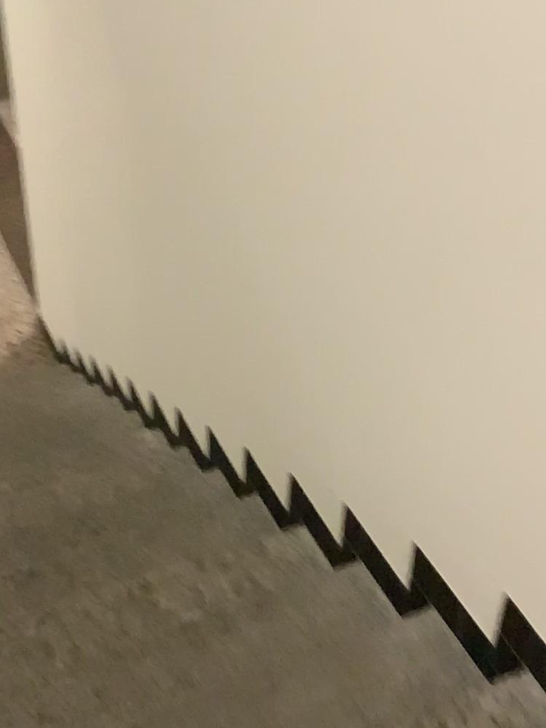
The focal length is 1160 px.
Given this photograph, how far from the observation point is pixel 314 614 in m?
2.64

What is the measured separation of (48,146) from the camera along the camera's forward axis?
4.76 metres

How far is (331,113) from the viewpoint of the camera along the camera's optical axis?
237 cm

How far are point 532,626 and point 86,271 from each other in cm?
291

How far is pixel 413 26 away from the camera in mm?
2007

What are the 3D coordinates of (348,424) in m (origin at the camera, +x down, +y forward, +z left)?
(0.14, 2.65, -0.17)

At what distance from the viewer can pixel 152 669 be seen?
8.21ft

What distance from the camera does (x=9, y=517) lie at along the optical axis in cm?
362

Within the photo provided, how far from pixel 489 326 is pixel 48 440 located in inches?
106

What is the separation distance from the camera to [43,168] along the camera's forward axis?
4.95 meters

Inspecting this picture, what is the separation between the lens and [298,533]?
3.04m

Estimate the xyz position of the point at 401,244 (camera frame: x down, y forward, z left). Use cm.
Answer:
(-23, 223, -25)

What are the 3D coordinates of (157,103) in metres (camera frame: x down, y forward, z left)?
(-0.75, 3.33, 0.33)

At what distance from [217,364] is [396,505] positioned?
3.35 ft

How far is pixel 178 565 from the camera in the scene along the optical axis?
3.05m
